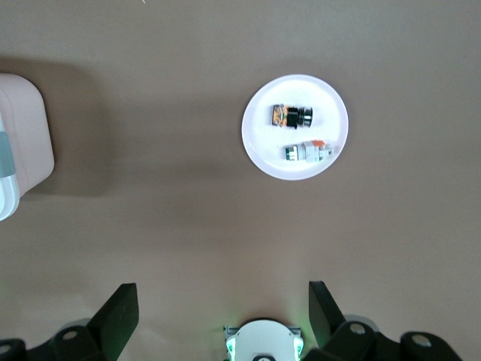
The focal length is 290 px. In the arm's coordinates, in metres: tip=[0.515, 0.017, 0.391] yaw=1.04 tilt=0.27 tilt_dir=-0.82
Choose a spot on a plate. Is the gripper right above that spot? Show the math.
Plate: pixel (266, 141)
Spot straight below the gripper: (250, 137)
Offset right in the picture: about 0.028 m
Offset up in the picture: about -0.007 m
Picture right, in the arm's axes = (cos(yaw), sin(yaw)) = (cos(1.04), sin(1.04)) = (0.506, 0.862)
Picture up, in the arm's axes = (-sin(yaw), cos(yaw)) = (-0.862, 0.506)
Move = offset right * picture right + offset up * picture up = 0.028 * (0.506, 0.862) + (-0.007) * (-0.862, 0.506) = (0.020, 0.021) m
New position = tip + move = (0.515, 0.017) + (0.020, 0.021) = (0.535, 0.038) m
Distance to move = sqrt(0.020^2 + 0.021^2) = 0.029 m
Lined up (within 0.02 m)? 0.029 >= 0.02, so no
